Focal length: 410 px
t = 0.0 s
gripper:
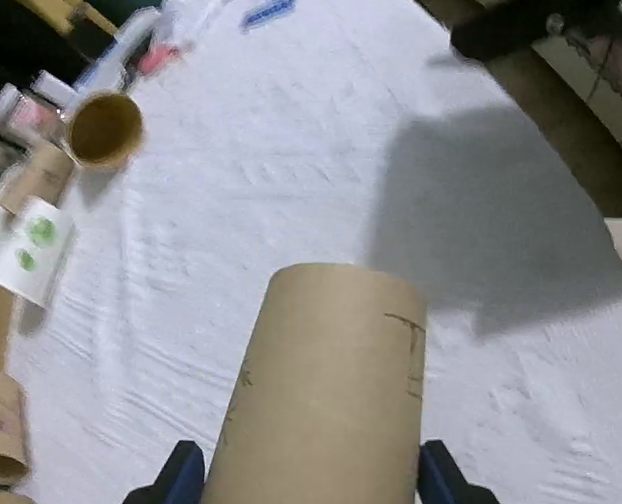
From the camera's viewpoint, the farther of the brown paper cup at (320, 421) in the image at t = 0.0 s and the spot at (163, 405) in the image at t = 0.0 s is the spot at (163, 405) in the image at t = 0.0 s.
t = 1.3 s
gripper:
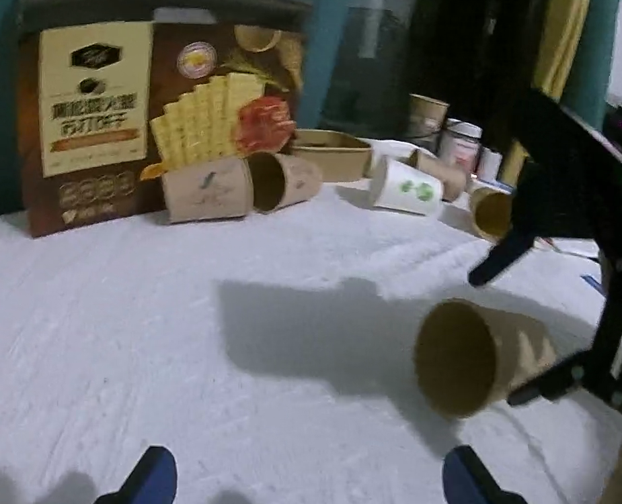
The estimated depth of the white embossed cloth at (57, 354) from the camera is 0.23 m.
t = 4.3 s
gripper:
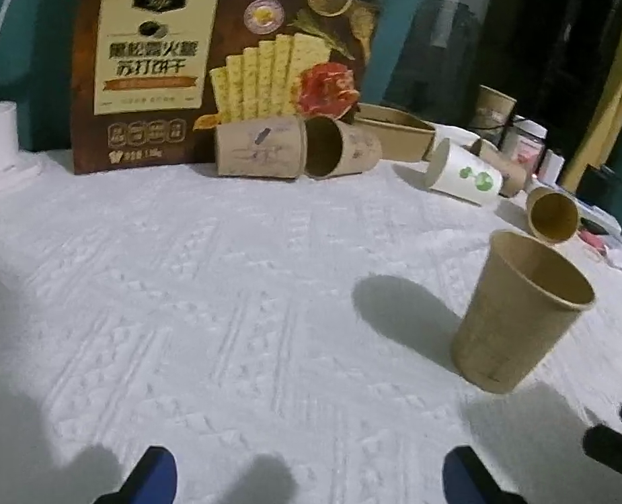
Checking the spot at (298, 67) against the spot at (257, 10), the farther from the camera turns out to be the spot at (298, 67).
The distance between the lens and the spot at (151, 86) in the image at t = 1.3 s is 0.38 m.
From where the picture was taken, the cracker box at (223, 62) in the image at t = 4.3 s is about 0.40 m away.
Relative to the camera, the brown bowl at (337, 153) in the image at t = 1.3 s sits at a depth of 0.60 m.
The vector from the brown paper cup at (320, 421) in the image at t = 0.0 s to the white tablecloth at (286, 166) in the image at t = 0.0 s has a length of 0.17 m.
